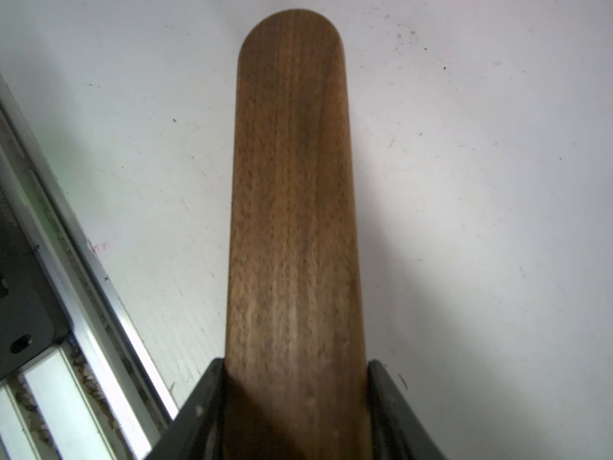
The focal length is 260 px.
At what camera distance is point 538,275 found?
196mm

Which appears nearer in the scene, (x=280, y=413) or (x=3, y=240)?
(x=280, y=413)

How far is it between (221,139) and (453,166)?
18.1 centimetres

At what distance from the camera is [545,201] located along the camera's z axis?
0.212 metres

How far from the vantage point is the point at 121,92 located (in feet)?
0.608

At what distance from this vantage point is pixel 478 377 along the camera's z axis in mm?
173

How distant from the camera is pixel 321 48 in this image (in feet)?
0.341

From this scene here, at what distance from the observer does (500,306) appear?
7.34 inches

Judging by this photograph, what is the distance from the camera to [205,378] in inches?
2.78

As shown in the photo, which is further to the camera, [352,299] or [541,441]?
[541,441]

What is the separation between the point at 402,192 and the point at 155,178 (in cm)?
17.8

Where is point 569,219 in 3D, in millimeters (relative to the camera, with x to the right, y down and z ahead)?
(208, -8, 211)

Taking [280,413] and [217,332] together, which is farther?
[217,332]

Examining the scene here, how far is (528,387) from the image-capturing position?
17.6 centimetres

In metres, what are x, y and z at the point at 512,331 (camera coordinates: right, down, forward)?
(0.141, 0.065, 0.184)

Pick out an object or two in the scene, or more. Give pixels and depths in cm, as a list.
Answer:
- metal rail [58,255]: 15.3 cm

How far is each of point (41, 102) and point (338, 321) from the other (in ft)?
0.815

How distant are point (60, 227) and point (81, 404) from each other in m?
0.100
